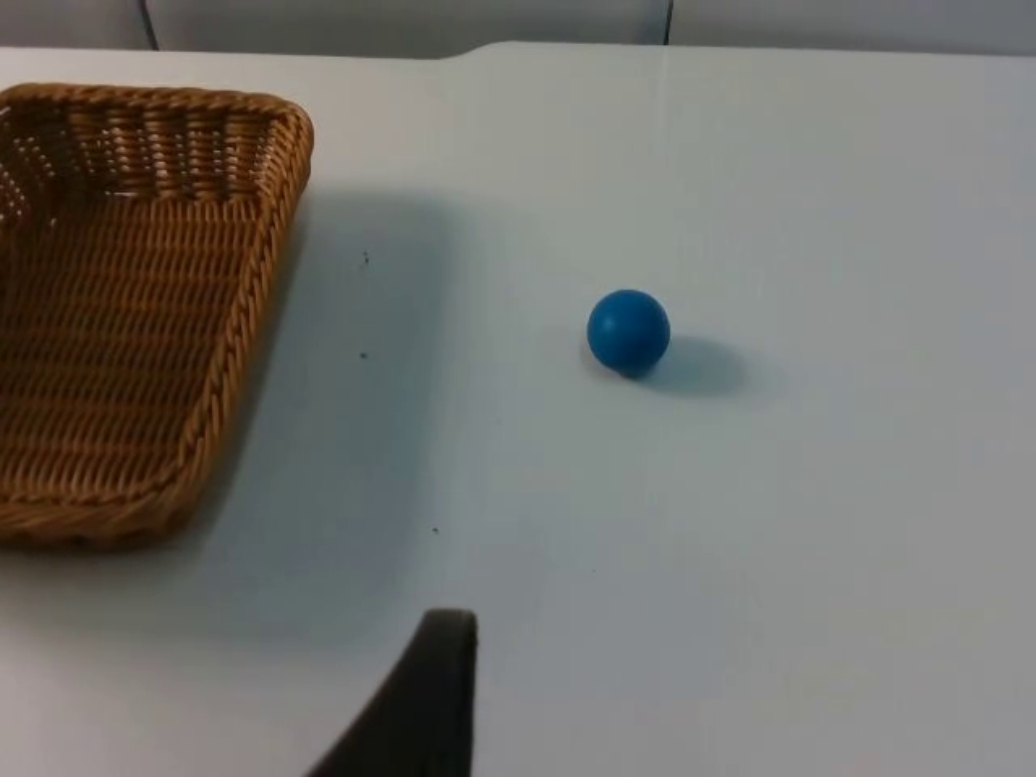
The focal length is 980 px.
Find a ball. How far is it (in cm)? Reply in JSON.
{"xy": [630, 332], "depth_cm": 48.1}
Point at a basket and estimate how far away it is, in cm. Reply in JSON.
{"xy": [131, 292], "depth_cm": 53.0}
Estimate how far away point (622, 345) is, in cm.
48.4
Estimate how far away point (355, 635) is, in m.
0.412
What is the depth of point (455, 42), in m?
0.745
